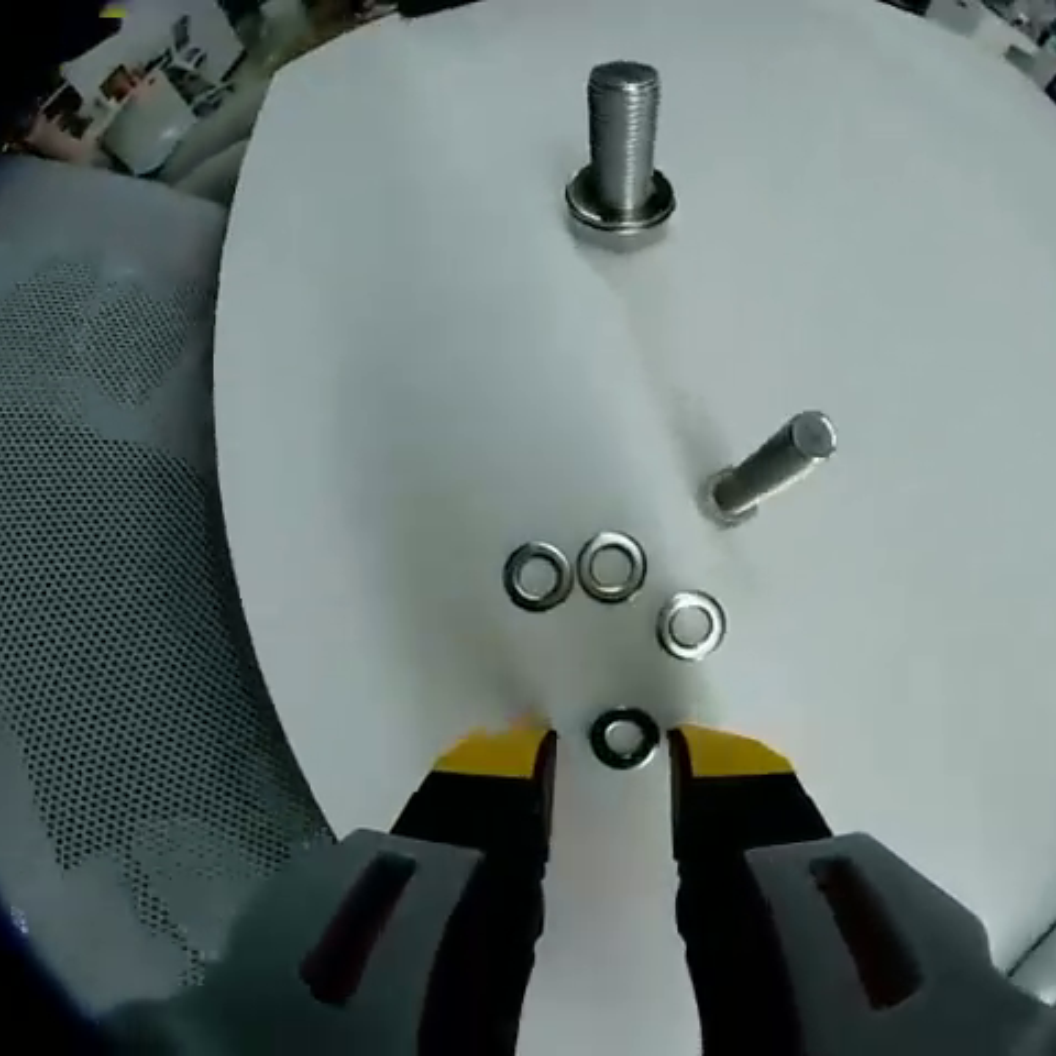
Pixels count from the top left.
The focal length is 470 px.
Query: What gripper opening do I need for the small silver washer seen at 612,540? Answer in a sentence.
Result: Side to side, the width of the small silver washer seen at 612,540 is about 19 millimeters.
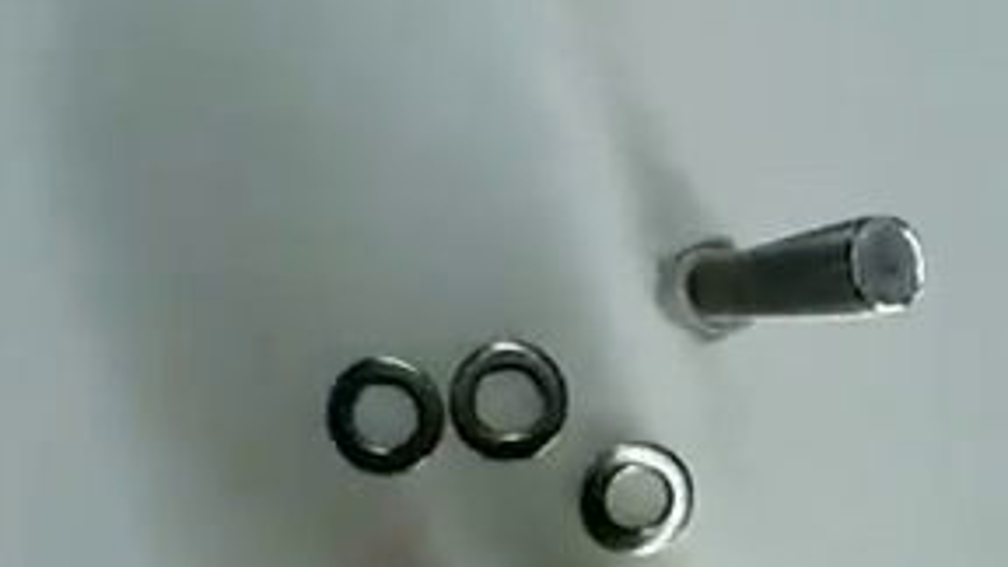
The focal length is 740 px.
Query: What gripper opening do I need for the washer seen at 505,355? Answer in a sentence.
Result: Side to side, the width of the washer seen at 505,355 is about 20 millimeters.
